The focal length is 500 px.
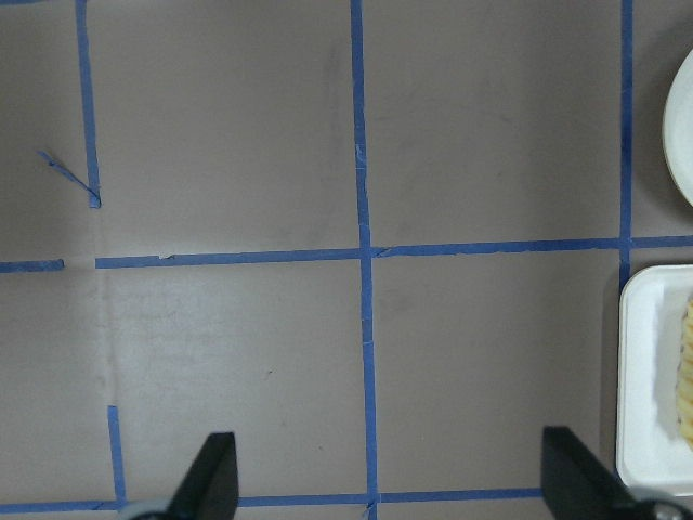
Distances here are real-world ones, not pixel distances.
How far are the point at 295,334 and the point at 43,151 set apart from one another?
0.932ft

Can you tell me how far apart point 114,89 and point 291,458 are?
1.252 feet

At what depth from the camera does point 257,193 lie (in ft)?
1.503

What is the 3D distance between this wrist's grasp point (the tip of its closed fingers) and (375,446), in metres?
0.347

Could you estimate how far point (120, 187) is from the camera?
45.8 centimetres

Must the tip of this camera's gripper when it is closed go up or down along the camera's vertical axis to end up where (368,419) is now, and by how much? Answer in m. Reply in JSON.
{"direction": "down", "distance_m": 0.097}

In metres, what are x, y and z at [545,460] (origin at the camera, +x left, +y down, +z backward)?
(-0.056, 0.059, -0.145)

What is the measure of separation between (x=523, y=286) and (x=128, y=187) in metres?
0.376

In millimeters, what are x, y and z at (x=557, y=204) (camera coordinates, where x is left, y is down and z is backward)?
(-186, -48, -457)

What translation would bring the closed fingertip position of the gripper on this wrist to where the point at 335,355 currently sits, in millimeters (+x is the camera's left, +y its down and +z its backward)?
(28, 34, -315)

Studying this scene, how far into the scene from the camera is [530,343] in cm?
47.2

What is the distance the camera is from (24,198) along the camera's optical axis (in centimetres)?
46.0

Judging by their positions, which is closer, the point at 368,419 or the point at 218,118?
the point at 218,118

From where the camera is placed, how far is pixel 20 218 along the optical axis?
46.2 centimetres

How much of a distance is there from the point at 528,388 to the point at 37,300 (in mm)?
473

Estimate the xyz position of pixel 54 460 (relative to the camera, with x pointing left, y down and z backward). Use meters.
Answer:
(0.293, 0.201, -0.488)

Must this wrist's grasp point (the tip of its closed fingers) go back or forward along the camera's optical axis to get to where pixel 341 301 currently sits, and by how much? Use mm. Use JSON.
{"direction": "forward", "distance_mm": 309}

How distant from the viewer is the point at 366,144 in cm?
45.3

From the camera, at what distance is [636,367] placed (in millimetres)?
470

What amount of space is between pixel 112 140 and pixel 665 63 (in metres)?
0.501

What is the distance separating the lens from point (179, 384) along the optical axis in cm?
47.9

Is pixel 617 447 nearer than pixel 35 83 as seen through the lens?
No

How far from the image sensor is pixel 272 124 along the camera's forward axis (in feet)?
1.480
